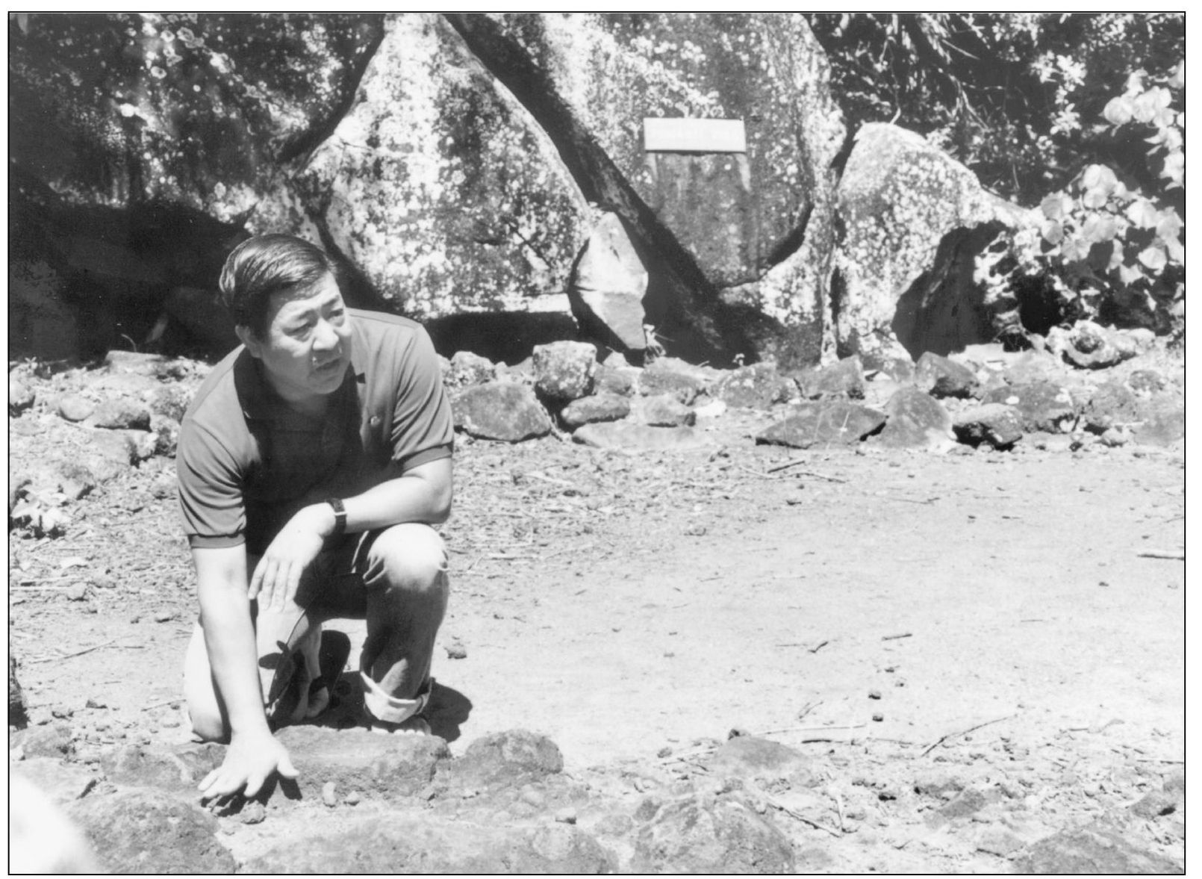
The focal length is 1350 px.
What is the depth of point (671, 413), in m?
6.871
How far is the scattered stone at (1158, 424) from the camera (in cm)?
663.7
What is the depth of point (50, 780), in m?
2.738
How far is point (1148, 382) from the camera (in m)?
7.215
